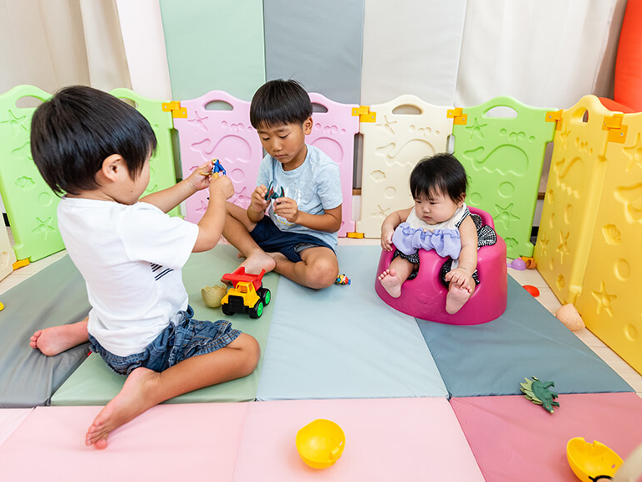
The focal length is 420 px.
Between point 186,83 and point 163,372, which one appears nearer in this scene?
point 163,372

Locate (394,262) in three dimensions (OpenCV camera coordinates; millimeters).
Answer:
(238, 70, 1411)

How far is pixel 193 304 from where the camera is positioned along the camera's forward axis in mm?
1398

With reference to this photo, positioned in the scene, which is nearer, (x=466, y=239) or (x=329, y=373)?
(x=329, y=373)

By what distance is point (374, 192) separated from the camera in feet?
6.90

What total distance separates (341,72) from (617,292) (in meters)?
1.39

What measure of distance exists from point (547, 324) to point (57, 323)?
1.52 m

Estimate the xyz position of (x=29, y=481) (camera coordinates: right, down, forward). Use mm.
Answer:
(-551, 455, 763)

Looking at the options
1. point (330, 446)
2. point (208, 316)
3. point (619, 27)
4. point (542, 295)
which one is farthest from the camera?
point (619, 27)

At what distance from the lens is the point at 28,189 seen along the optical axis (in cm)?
177

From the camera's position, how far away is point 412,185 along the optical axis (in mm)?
1381

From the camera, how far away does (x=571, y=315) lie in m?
1.38

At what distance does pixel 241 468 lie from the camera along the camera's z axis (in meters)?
0.80

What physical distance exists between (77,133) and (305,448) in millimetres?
736

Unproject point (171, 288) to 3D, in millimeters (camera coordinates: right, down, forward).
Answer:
(-357, 113, 986)

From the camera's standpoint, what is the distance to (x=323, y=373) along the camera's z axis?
1.08 metres

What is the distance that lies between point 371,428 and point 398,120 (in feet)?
4.84

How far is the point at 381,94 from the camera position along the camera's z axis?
6.68ft

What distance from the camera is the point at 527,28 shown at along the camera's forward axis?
77.1 inches

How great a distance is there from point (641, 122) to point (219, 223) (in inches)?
45.9

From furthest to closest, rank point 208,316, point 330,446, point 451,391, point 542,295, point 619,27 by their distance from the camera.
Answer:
1. point 619,27
2. point 542,295
3. point 208,316
4. point 451,391
5. point 330,446

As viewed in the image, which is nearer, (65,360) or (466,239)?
(65,360)

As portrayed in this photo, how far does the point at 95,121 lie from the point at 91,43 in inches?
61.0
